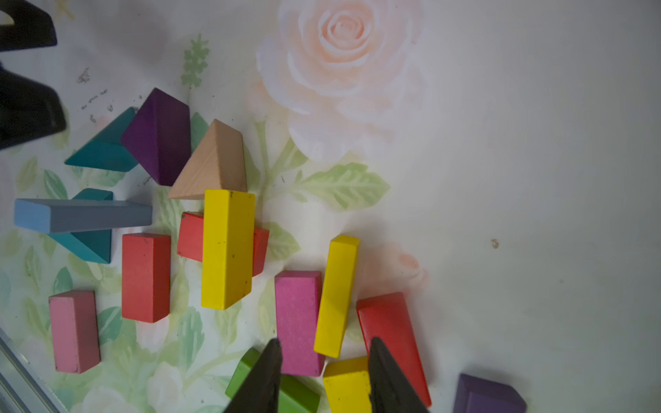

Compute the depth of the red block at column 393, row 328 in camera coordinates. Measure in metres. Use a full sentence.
Measured from the camera, the red block at column 393, row 328 is 0.138 m away.
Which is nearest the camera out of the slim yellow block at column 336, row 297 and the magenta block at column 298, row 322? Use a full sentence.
Of the slim yellow block at column 336, row 297 and the magenta block at column 298, row 322, nearest the camera position is the slim yellow block.
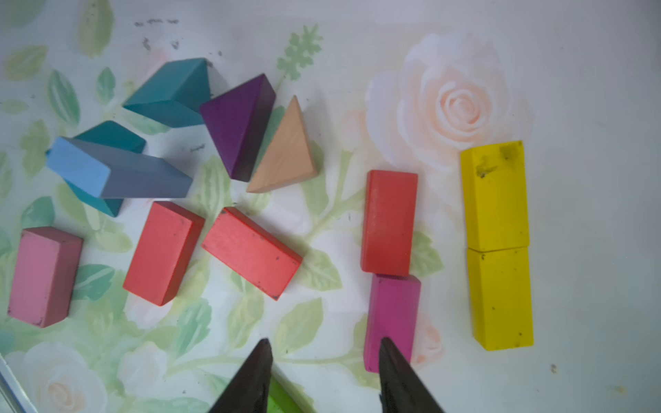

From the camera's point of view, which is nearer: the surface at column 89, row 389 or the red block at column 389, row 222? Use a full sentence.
Of the surface at column 89, row 389 and the red block at column 389, row 222, the camera is closer to the red block at column 389, row 222.
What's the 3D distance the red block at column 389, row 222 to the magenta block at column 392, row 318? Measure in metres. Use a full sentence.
From the red block at column 389, row 222 to the magenta block at column 392, row 318 it is 0.057 m.
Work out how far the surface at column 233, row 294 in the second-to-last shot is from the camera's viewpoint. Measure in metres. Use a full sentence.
The estimated depth of the surface at column 233, row 294 in the second-to-last shot from the camera is 0.135 m.
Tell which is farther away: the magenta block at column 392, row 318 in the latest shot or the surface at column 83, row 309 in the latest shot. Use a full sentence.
Depth comparison of the magenta block at column 392, row 318 in the latest shot and the surface at column 83, row 309 in the latest shot: the farther is the surface at column 83, row 309 in the latest shot.
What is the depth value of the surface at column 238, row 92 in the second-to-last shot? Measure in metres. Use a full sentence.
The surface at column 238, row 92 in the second-to-last shot lies at roughly 0.168 m from the camera.
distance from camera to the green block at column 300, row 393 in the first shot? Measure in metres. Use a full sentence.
The green block at column 300, row 393 in the first shot sits 0.158 m from the camera.
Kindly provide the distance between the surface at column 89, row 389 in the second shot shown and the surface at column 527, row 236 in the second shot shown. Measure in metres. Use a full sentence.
The distance separating the surface at column 89, row 389 in the second shot shown and the surface at column 527, row 236 in the second shot shown is roughly 0.329 m.
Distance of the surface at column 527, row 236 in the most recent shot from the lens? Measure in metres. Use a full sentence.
The distance between the lens and the surface at column 527, row 236 in the most recent shot is 0.141 m.
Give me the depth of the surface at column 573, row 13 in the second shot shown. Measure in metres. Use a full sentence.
Seen from the camera, the surface at column 573, row 13 in the second shot shown lies at a depth of 0.144 m.
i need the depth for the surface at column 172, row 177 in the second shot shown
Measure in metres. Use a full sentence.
Measured from the camera, the surface at column 172, row 177 in the second shot shown is 0.147 m away.
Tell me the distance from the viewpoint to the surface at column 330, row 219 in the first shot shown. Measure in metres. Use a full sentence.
From where the picture was taken, the surface at column 330, row 219 in the first shot shown is about 0.157 m away.
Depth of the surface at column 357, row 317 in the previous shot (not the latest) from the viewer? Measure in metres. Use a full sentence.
The surface at column 357, row 317 in the previous shot (not the latest) lies at roughly 0.156 m from the camera.
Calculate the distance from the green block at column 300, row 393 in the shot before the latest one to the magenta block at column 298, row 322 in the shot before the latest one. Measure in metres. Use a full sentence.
The direct distance between the green block at column 300, row 393 in the shot before the latest one and the magenta block at column 298, row 322 in the shot before the latest one works out to 0.049 m.
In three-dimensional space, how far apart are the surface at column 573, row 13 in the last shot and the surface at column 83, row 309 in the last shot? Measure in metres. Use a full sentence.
The surface at column 83, row 309 in the last shot lies at a distance from the surface at column 573, row 13 in the last shot of about 0.385 m.
